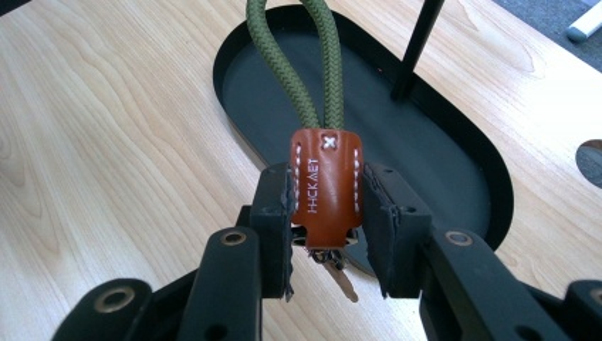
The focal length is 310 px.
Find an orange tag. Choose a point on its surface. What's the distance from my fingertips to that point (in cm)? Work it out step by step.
Where the fingertips would meet: at (324, 188), depth ≈ 11.2 cm
Orange tag: at (327, 159), depth ≈ 9.9 cm
Ahead = object depth - fingertip depth = 9.9 - 11.2 = -1.3 cm
Right of the fingertips ≈ 0.0 cm
Down from the fingertips ≈ -1.0 cm
Distance = √(ahead² + right² + down²) = √((-1.3)² + 0.0² + (-1.0)²) = 1.6 cm
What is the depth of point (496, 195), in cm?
25.5
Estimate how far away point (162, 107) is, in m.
0.309
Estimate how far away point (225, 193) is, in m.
0.275
